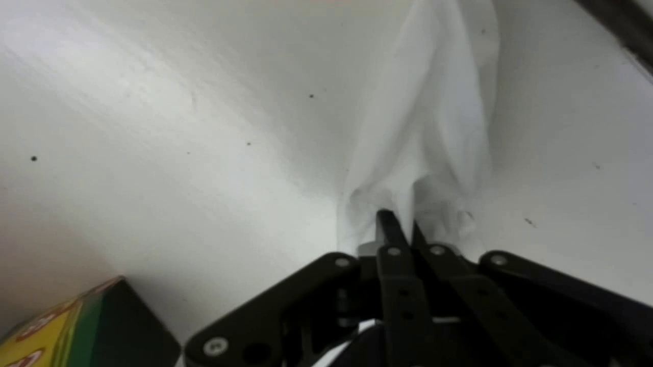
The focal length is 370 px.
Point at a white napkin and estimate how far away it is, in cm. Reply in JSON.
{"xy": [420, 169], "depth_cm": 15.2}
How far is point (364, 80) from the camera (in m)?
0.158
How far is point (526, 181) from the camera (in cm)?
17.5
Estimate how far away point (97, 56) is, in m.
0.154
